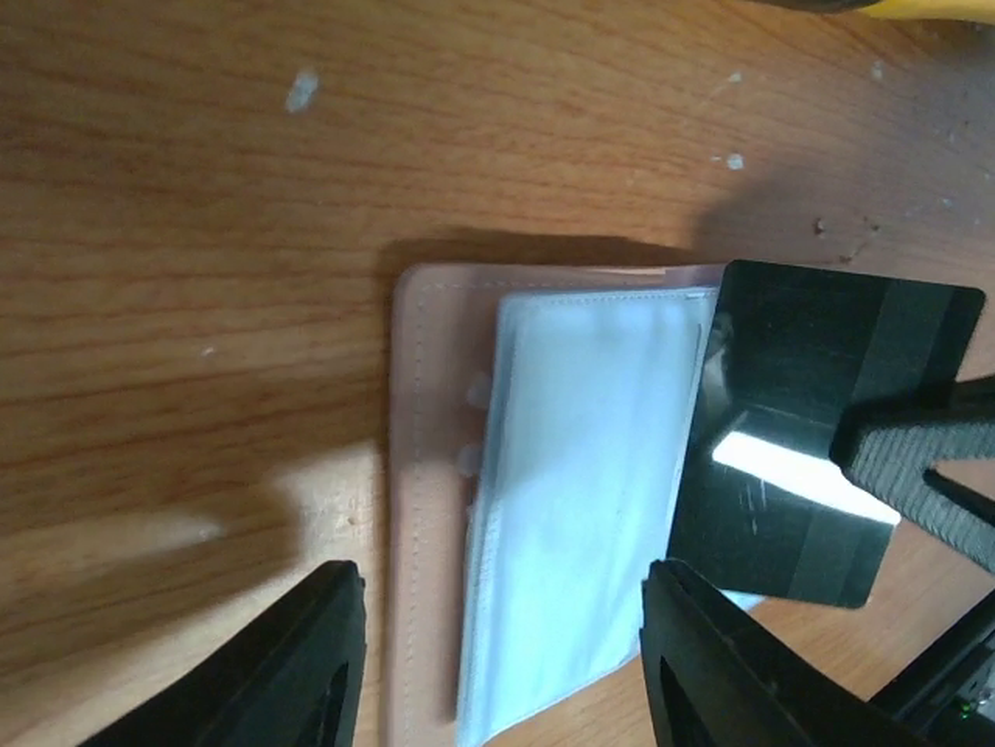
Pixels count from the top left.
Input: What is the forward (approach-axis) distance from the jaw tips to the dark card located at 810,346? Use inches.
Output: 2.2
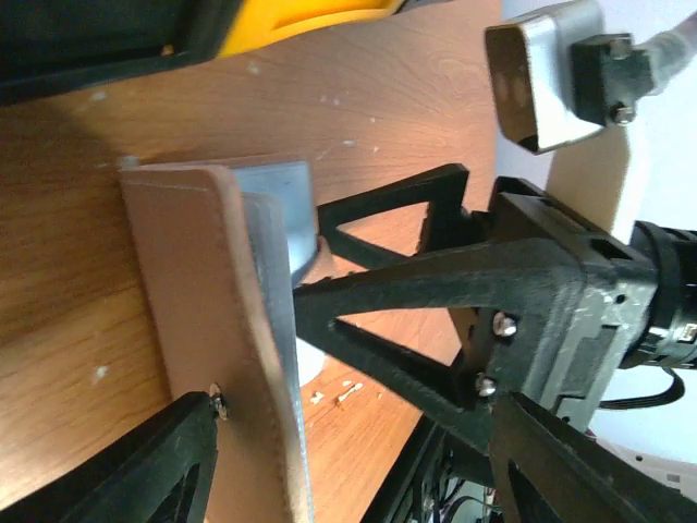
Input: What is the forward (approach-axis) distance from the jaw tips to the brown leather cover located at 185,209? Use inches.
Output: 0.7
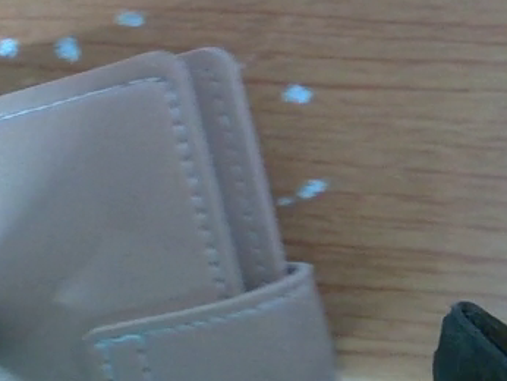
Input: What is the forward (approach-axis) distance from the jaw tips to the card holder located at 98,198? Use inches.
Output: 0.5
